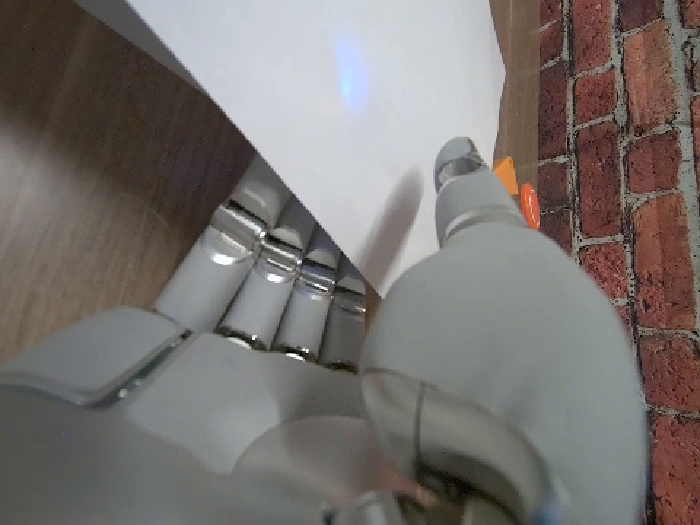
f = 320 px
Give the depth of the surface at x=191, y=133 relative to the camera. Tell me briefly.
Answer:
Estimated at 152 millimeters.
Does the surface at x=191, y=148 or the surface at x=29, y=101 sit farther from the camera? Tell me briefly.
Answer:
My answer is the surface at x=191, y=148.
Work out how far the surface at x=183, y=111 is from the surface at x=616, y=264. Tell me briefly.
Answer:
I get 605 millimeters.
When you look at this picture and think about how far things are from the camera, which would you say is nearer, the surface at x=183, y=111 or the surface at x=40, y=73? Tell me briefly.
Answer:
Should be the surface at x=40, y=73.
